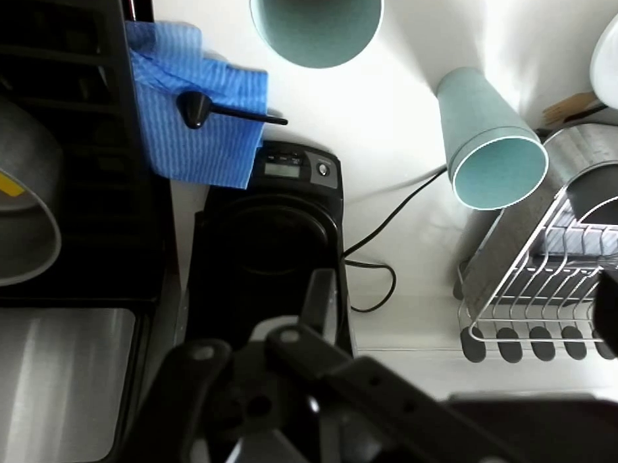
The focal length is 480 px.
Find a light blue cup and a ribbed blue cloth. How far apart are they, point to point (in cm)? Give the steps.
Light blue cup: at (495, 169), depth ≈ 47.1 cm
Ribbed blue cloth: at (203, 156), depth ≈ 51.9 cm
Difference across the image ≈ 30.3 cm
Depth difference = 51.9 - 47.1 = 4.8 cm
Distance = √(difference across the image² + depth difference²) = √(30.3² + 4.8²) = 30.7 cm
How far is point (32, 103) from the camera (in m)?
0.433
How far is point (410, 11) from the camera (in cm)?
45.6
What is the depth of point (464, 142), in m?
0.420
